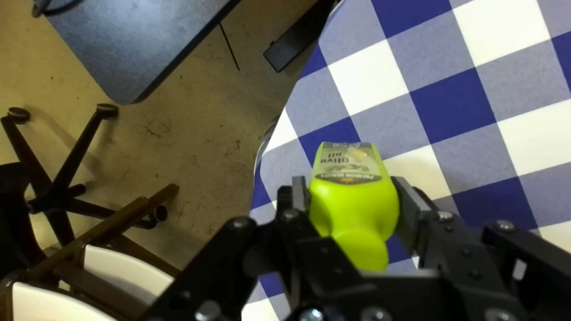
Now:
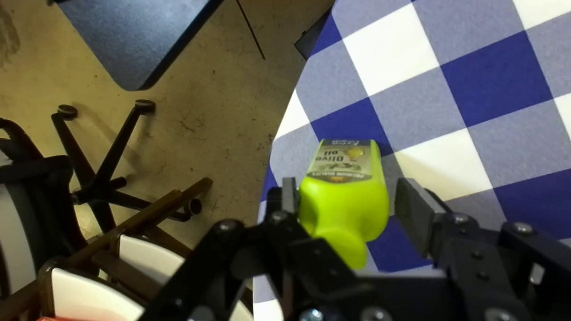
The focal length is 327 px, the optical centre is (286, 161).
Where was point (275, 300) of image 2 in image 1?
[266, 300]
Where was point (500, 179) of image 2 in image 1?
[457, 186]
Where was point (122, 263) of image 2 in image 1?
[87, 274]
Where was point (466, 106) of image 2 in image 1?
[430, 126]
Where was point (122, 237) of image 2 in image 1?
[87, 247]
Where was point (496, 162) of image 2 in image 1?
[454, 172]
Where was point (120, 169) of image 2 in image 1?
[79, 175]
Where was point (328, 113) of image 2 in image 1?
[314, 129]
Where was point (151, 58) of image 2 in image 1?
[146, 75]
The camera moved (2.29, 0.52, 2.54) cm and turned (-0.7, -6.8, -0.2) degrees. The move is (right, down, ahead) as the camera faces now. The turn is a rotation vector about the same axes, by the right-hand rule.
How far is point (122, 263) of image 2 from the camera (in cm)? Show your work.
Same point in image 1: (87, 274)
Lens distortion: small
With the camera's turn undone = (87, 274) rotated by (0.7, 6.8, 0.2) degrees = (137, 262)
Disparity in x = 137 - 122 = 15 px
Pixels from centre = 137 - 286 = -149 px
Depth = (focal length * move right - pixels from centre * move ahead) / disparity = (327 * 2.29 - (-149) * 2.54) / 15 = (748.83 - (-378.46)) / 15 = 1127.29 / 15 = 75.2 cm
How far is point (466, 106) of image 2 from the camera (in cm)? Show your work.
Same point in image 1: (430, 126)
Lens distortion: small
With the camera's turn undone = (430, 126) rotated by (0.7, 6.8, 0.2) degrees = (480, 120)
Disparity in x = 480 - 466 = 14 px
Pixels from centre = 480 - 286 = 194 px
Depth = (focal length * move right - pixels from centre * move ahead) / disparity = (327 * 2.29 - 194 * 2.54) / 14 = (748.83 - 492.76) / 14 = 256.07 / 14 = 18.3 cm
